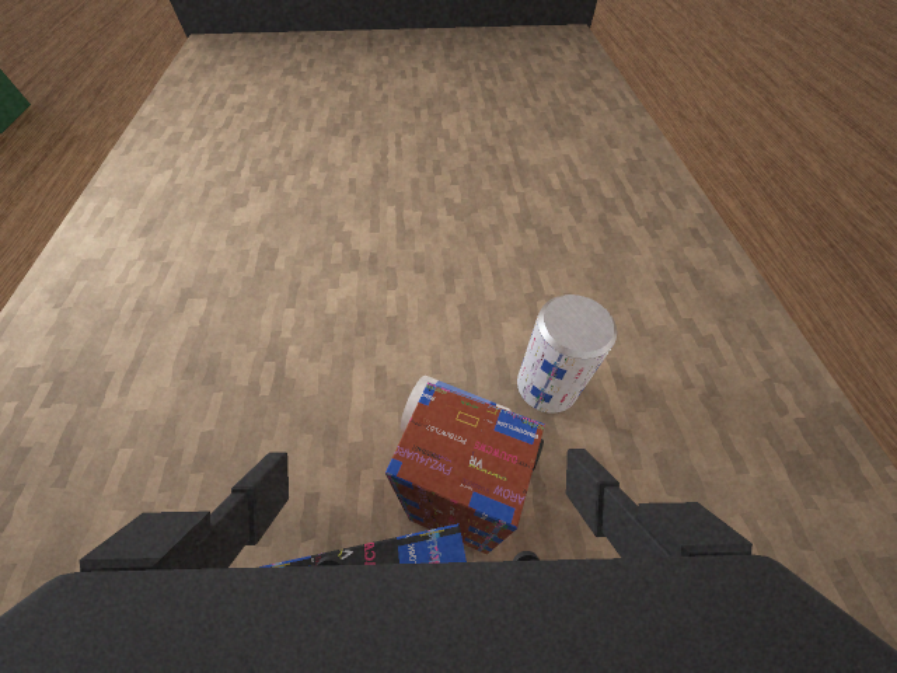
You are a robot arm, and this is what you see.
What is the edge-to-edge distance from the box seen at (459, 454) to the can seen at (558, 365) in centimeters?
8.6
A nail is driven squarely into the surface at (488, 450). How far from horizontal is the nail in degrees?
90
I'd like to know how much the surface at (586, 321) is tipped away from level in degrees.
0
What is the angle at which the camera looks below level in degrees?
57
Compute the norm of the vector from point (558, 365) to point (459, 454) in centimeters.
14.8
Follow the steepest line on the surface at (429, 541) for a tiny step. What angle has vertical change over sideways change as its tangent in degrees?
0
